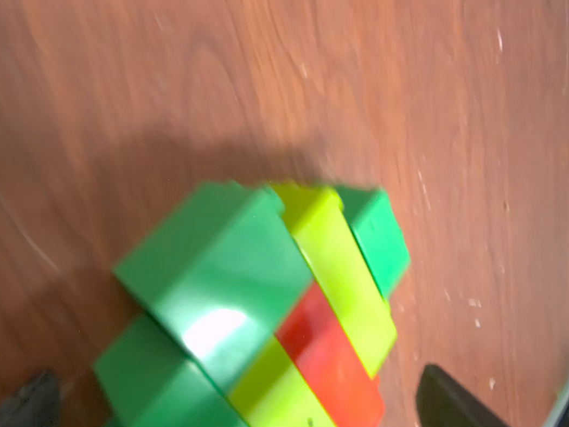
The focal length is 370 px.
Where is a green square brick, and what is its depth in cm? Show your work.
Pixel: (218, 272)
Endpoints: (168, 332), (283, 223)
Apparent size = sqrt((283 - 168)^2 + (332 - 223)^2) = 158 px
Actual size ≈ 3.7 cm
Depth = focal length * actual size / apparent size = 370 * 3.7 / 158 = 8.7 cm
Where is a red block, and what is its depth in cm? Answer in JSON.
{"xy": [312, 336], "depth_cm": 10.2}
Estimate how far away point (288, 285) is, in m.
0.10
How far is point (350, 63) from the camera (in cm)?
15.6
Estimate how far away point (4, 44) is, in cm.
8.7
